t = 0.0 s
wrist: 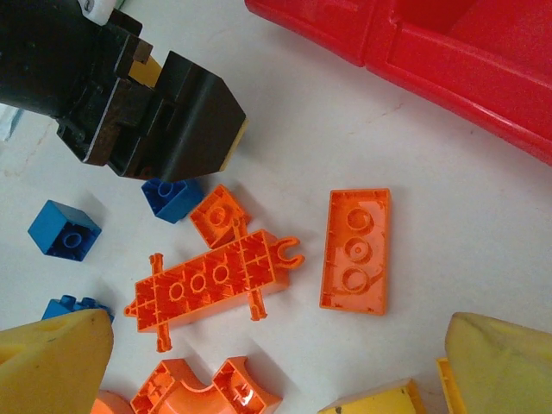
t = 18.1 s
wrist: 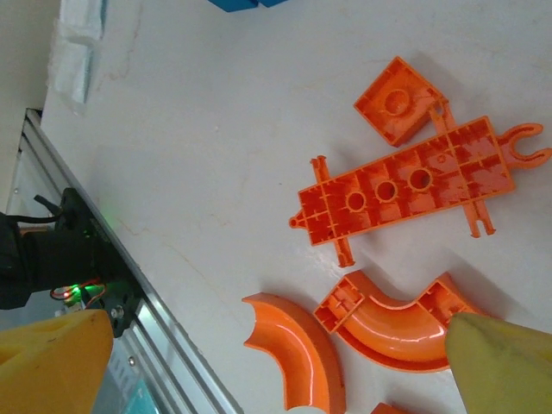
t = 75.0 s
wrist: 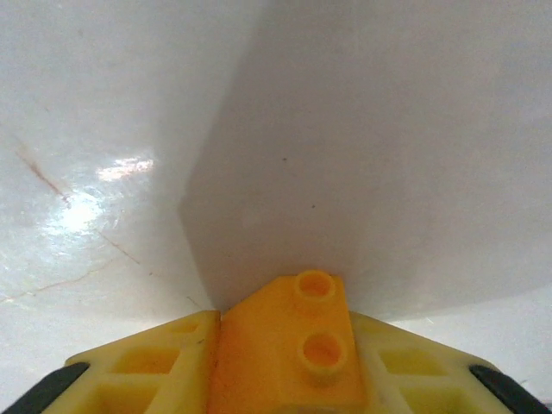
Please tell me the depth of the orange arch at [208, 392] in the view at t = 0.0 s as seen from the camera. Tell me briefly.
Estimated at 185 millimeters.
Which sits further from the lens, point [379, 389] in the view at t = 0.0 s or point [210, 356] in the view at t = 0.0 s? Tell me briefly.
That's point [210, 356] in the view at t = 0.0 s.
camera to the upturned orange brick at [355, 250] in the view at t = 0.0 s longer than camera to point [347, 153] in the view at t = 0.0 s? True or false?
False.
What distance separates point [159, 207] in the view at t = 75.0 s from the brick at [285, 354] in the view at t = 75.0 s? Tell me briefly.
40 millimeters or so.
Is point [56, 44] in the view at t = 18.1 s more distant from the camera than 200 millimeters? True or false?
True.
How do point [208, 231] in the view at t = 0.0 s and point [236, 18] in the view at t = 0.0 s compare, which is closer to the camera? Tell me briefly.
Point [208, 231] in the view at t = 0.0 s, I think.
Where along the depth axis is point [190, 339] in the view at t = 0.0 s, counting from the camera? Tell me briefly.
Around 213 millimeters.
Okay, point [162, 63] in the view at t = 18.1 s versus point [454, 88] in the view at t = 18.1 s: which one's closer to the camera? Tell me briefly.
Point [454, 88] in the view at t = 18.1 s.
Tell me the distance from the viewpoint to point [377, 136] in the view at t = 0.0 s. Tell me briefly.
Roughly 203 millimeters.
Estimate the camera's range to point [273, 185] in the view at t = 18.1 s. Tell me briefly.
That's 229 millimeters.
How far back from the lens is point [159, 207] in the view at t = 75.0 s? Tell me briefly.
73 millimeters.
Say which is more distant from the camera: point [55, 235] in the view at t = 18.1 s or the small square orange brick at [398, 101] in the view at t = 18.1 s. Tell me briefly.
Point [55, 235] in the view at t = 18.1 s.
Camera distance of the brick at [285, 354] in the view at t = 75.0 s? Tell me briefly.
Roughly 66 millimeters.
